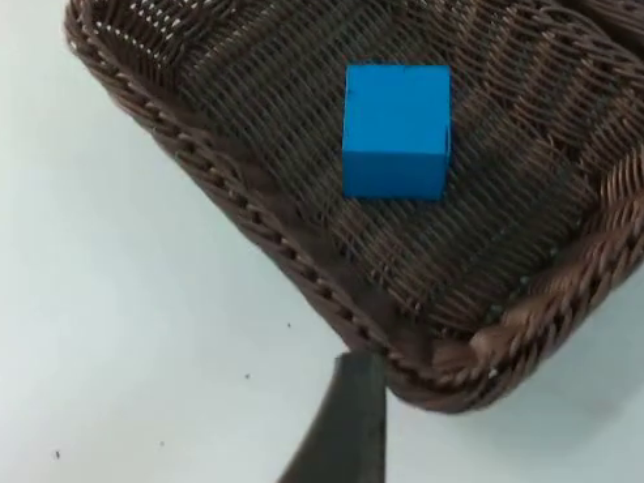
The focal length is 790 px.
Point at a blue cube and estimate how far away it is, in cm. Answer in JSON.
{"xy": [396, 133], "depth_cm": 36.6}
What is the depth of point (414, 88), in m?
0.377
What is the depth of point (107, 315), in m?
0.399
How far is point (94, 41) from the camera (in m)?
0.394
